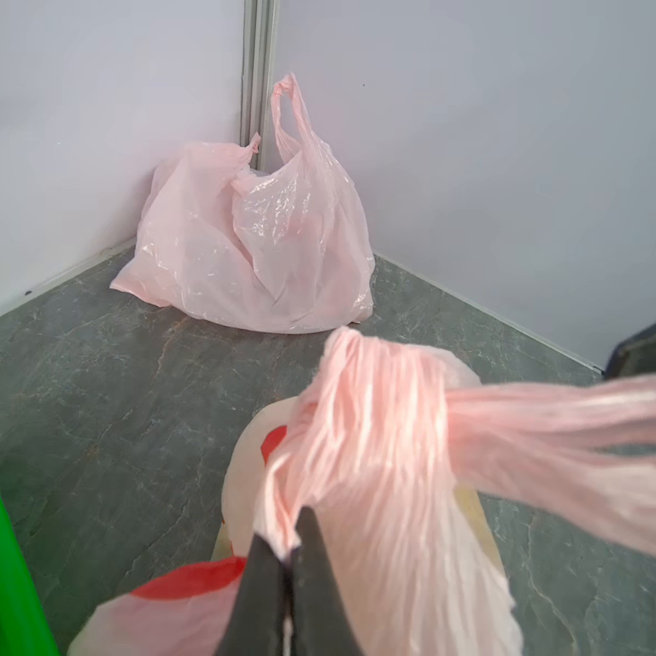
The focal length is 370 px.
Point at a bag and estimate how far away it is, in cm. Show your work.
Pixel: (252, 251)
Edge pixels: (183, 147), (285, 332)
Size in pixels = sqrt((285 - 183)**2 + (332 - 147)**2) = 211 px
True size ~ 24.7 cm
Depth = focal length * true size / size in pixels = 370 * 24.7 / 211 = 43.3 cm
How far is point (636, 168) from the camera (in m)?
0.415
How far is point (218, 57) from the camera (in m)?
0.553
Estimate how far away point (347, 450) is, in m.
0.095
